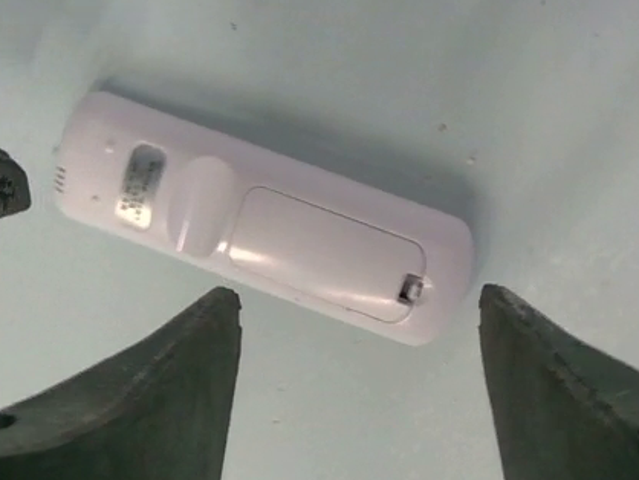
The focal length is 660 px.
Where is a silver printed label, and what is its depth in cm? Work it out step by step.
Pixel: (142, 178)
Edge pixels: (132, 223), (150, 146)
Apparent span = sqrt((150 - 132)^2 + (223 - 146)^2) = 79 px
True span ≈ 2.6 cm
Distance from the camera = focal length * true span / apparent span = 660 * 2.6 / 79 = 21.7 cm
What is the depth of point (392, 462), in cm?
23.9
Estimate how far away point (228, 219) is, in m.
0.208
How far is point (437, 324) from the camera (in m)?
0.211
